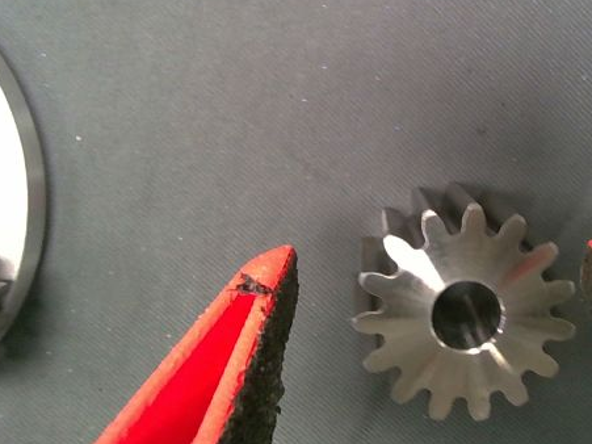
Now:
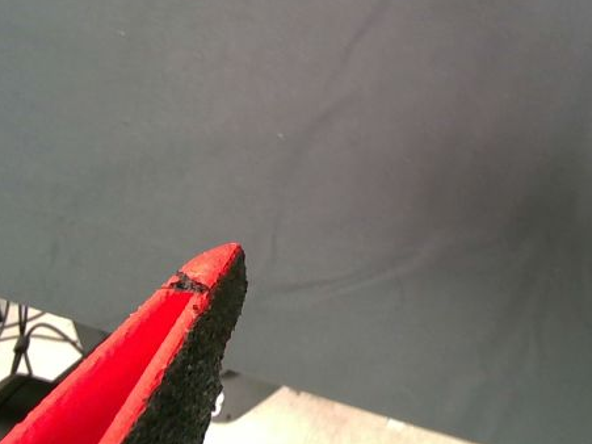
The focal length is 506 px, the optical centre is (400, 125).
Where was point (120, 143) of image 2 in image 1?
out of view
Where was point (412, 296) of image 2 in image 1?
out of view
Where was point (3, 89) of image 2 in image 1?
out of view
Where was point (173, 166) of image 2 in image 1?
out of view
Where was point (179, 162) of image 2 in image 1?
out of view
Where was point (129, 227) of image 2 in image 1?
out of view
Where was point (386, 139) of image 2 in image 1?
out of view
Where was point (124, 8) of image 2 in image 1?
out of view
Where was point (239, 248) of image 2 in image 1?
on the gripper
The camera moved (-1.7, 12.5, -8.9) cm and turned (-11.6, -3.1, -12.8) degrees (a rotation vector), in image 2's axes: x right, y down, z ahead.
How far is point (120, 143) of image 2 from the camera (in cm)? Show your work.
Same point in image 1: out of view, so can't triangulate
Depth by eye ≈ 27.1 cm
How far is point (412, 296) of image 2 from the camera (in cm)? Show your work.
Same point in image 1: out of view, so can't triangulate
Depth by eye ≈ 29.2 cm
